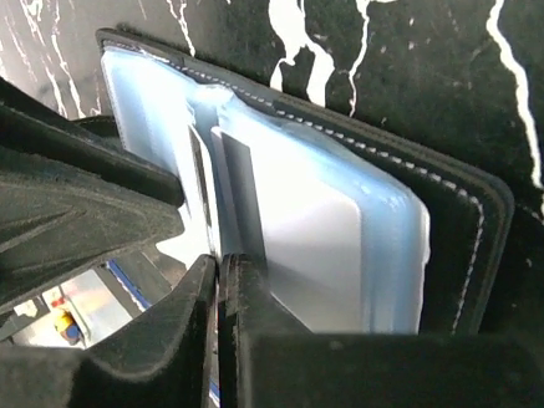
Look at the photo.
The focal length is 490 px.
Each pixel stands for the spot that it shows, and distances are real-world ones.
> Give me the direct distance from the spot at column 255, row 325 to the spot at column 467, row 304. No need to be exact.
around 42 mm
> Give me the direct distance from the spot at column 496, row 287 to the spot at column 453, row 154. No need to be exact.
around 28 mm
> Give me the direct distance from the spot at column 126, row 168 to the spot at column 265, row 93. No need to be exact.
around 67 mm
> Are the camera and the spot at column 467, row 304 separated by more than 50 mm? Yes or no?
yes
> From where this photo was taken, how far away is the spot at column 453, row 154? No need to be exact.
around 91 mm
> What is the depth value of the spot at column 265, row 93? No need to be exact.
around 122 mm
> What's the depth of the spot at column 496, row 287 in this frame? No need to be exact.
around 97 mm
